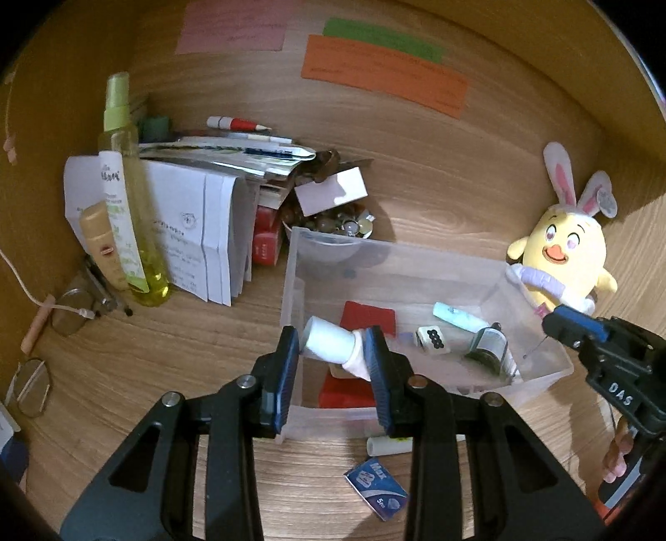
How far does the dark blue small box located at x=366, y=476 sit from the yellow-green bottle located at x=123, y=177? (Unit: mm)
277 mm
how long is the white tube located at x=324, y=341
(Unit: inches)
1.0 in
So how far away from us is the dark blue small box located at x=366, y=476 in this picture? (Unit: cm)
13.2 cm
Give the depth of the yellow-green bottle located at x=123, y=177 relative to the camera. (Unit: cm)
13.4 cm
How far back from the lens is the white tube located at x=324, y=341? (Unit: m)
0.113 m
